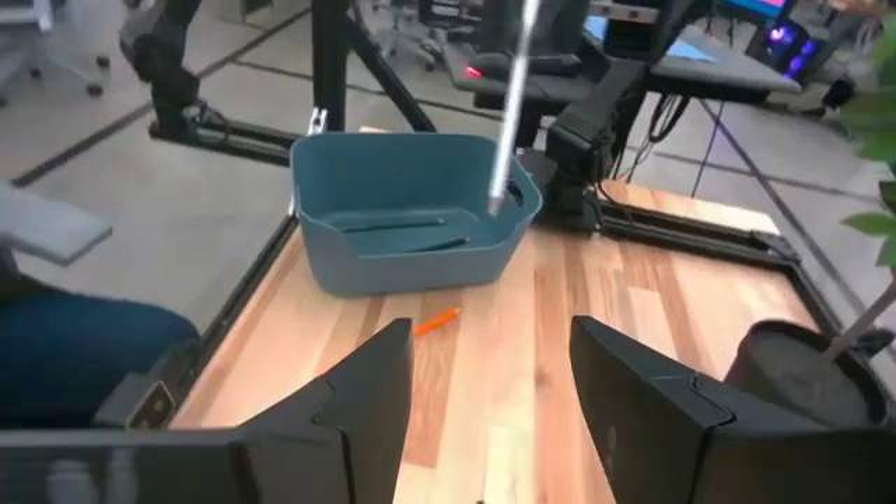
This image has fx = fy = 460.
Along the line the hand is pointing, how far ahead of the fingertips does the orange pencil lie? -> approximately 36.6 centimeters
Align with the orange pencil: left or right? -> left
